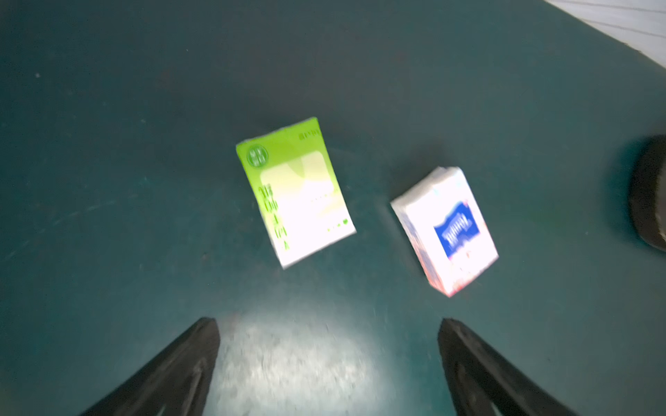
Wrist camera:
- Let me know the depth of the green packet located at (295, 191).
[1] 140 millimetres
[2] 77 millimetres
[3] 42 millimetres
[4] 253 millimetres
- [1] 140 millimetres
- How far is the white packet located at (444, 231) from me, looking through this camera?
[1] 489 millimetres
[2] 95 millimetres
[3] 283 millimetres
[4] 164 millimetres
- [4] 164 millimetres
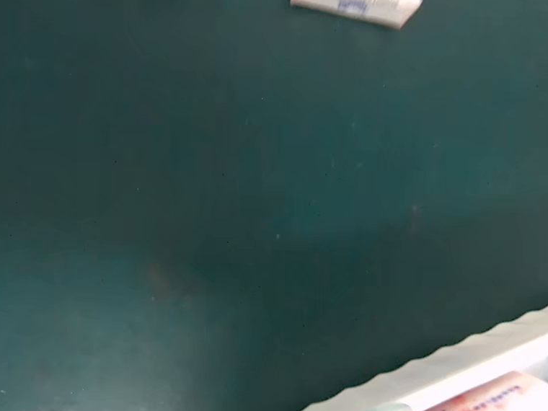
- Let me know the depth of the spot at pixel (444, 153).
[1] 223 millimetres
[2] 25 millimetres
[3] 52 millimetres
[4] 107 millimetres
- [1] 223 millimetres
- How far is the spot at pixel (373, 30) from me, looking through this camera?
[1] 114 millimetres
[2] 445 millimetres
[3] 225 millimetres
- [3] 225 millimetres
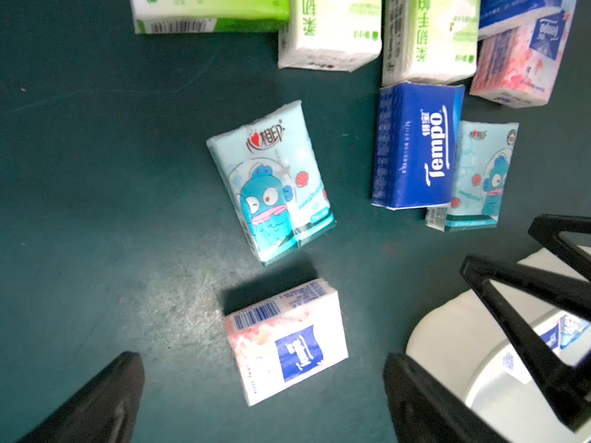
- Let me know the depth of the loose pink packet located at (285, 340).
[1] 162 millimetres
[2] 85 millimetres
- [1] 162 millimetres
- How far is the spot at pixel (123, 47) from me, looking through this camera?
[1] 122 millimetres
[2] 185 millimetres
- [1] 122 millimetres
